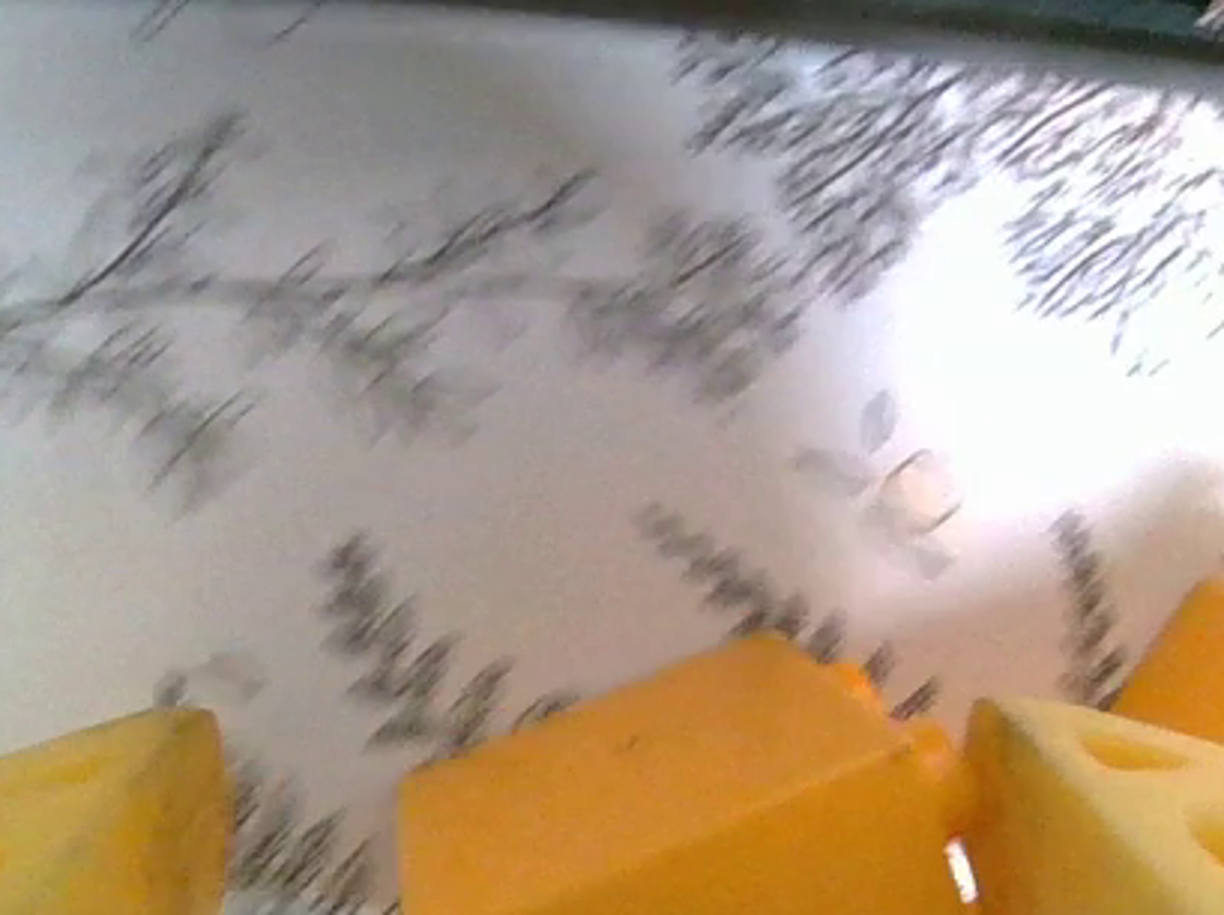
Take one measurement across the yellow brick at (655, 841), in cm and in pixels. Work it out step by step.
Actual span ≈ 4.3 cm
Edge pixels: (399, 841), (947, 841)
Span in the image = 947 - 399 = 548 px
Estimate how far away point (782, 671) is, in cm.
10.3
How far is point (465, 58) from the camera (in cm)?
10.9
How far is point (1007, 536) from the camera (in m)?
0.117
